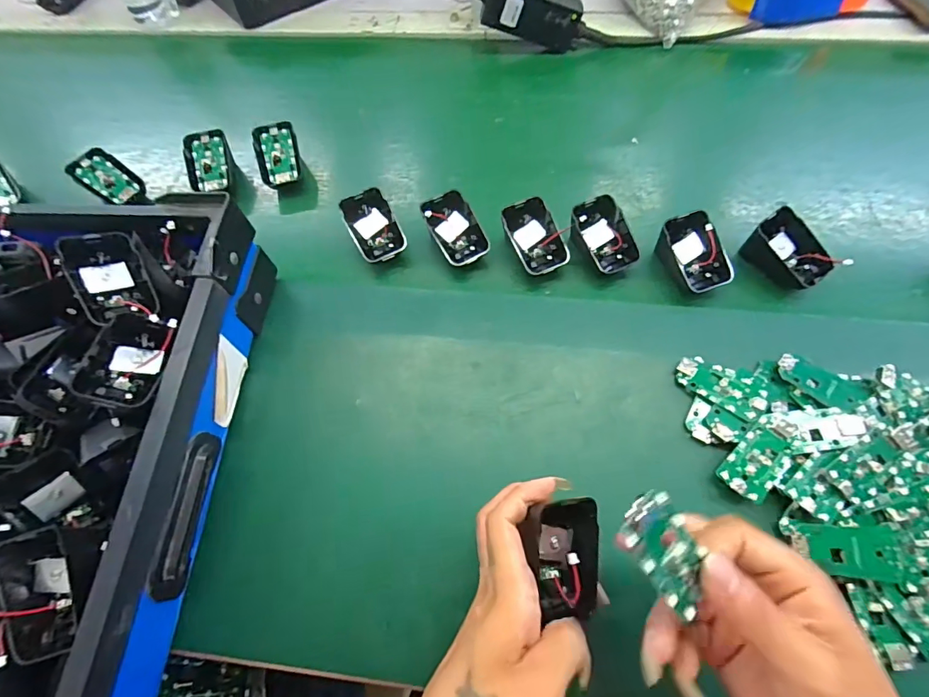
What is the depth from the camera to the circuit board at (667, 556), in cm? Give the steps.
Opposite edges: (625, 513), (697, 614)
True size parallel to the image plane ≈ 5.8 cm
Size in pixels = sqrt((697 - 625)^2 + (614 - 513)^2) = 124 px
Focal length ≈ 450 px
Depth = focal length * true size / size in pixels = 450 * 5.8 / 124 = 21.0 cm
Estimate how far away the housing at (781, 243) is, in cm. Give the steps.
Opposite edges: (758, 224), (817, 282)
True size parallel to the image plane ≈ 7.2 cm
Size in pixels = sqrt((817 - 758)^2 + (282 - 224)^2) = 83 px
Depth = focal length * true size / size in pixels = 450 * 7.2 / 83 = 39.0 cm
